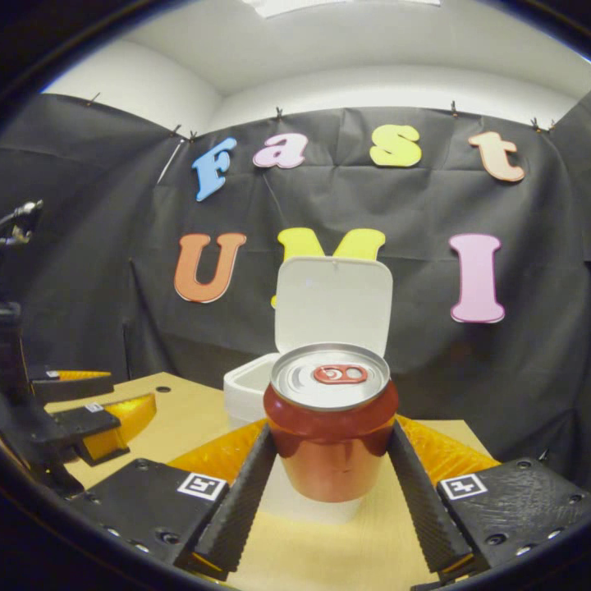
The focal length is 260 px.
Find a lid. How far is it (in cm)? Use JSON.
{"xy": [334, 288], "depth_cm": 42.6}
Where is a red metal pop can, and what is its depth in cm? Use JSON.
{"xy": [330, 396], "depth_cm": 10.2}
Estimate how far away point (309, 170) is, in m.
0.86
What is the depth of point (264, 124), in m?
0.94
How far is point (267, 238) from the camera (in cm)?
86.3
